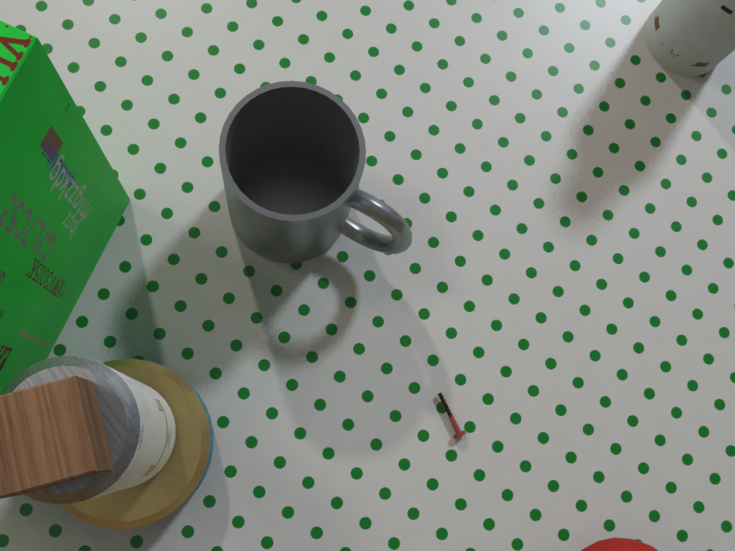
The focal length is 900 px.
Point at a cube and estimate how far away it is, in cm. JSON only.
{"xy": [51, 436], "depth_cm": 29.0}
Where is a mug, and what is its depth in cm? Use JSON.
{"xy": [300, 173], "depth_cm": 52.0}
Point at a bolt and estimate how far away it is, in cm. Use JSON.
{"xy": [451, 418], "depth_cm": 50.2}
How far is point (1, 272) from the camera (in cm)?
37.0
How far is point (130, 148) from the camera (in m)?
0.516
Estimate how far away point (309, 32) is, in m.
0.541
